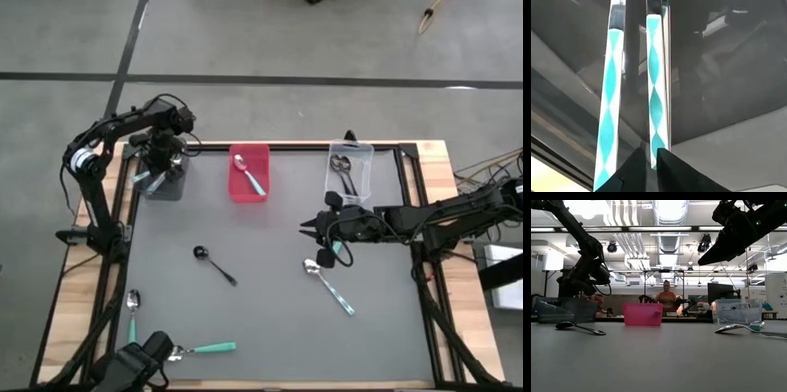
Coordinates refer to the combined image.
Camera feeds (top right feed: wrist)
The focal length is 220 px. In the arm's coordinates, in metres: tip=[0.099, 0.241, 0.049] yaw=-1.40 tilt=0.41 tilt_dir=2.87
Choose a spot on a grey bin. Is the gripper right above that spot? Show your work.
Grey bin: pixel (736, 77)
Going straight down, the gripper lands at: (660, 95)
Gap right in the picture ≈ 0.045 m
Gap up in the picture ≈ 0.019 m
Picture right, in the arm's axes = (cos(yaw), sin(yaw)) = (cos(-1.40), sin(-1.40)) = (0.170, -0.985)
Picture up, in the arm's axes = (-sin(yaw), cos(yaw)) = (0.985, 0.170)
Move = gap right × picture right + gap up × picture up = 0.045 × (0.170, -0.985) + 0.019 × (0.985, 0.170) = (0.026, -0.041) m
Goal = tip + move = (0.099, 0.241) + (0.026, -0.041) = (0.125, 0.200) m
Length of the move = √(0.026² + (-0.041)²) = 0.049 m
Lined up (within 0.02 m)? 0.049 ≥ 0.02, so no
